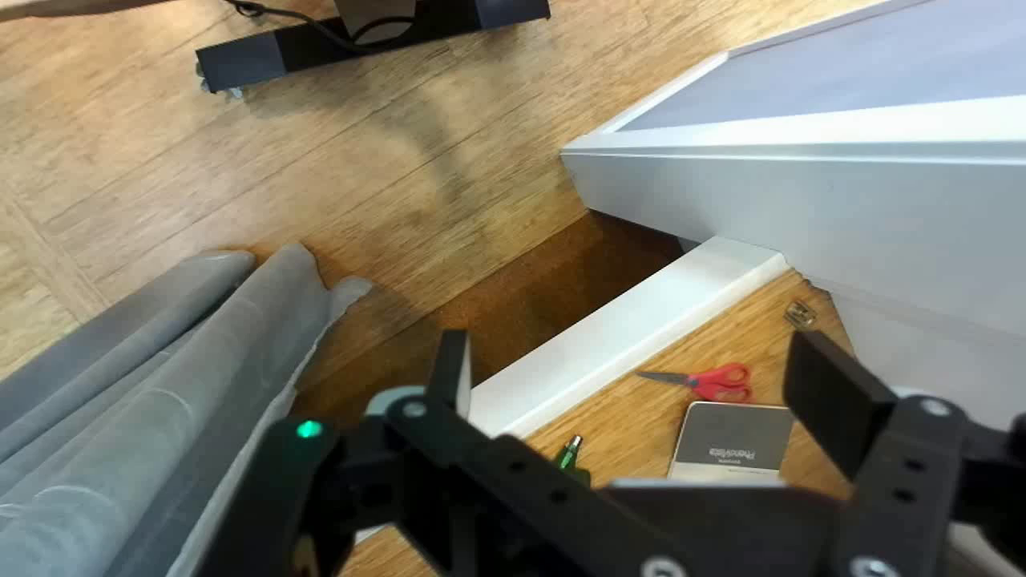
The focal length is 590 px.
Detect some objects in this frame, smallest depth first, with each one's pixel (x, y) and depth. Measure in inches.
1. red scissors: [729, 382]; 24.3 in
2. grey rectangular box: [718, 441]; 24.6 in
3. black monitor stand: [268, 55]; 40.6 in

